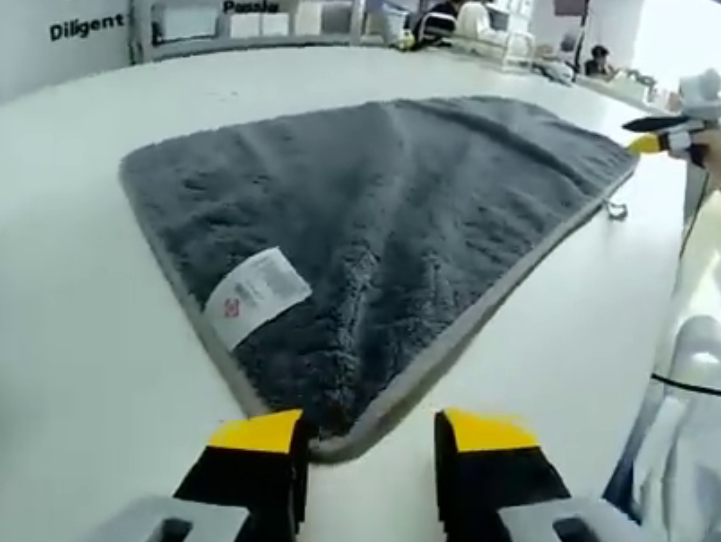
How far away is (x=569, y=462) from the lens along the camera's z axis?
0.124 m

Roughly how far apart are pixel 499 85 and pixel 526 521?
1070mm

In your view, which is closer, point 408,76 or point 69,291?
point 69,291

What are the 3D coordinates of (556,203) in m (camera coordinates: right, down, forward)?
(0.172, -0.057, 0.298)

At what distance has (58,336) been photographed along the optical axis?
0.469ft

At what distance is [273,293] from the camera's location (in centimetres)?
16.8

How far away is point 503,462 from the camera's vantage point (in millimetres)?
82

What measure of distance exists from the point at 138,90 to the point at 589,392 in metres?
0.745

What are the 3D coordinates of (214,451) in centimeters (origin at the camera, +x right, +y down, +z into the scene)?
(-3.8, 4.8, 8.6)

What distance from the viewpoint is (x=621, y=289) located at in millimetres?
218

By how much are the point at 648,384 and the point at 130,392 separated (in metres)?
0.250

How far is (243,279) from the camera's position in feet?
0.562

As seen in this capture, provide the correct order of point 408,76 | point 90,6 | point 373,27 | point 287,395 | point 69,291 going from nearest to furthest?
point 287,395 → point 69,291 → point 408,76 → point 90,6 → point 373,27

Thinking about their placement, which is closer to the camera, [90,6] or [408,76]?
[408,76]

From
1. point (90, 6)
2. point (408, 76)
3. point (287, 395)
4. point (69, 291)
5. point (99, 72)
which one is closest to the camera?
point (287, 395)

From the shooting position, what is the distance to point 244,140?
1.106ft

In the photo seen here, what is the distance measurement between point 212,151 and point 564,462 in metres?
0.341

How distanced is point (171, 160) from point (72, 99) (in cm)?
50.0

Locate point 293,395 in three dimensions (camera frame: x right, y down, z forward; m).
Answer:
(-0.025, 0.046, 0.134)

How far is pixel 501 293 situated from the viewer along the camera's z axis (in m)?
0.199

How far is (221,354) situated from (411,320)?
0.084 meters

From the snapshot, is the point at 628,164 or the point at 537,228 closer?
the point at 537,228

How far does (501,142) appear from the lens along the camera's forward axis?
419 millimetres
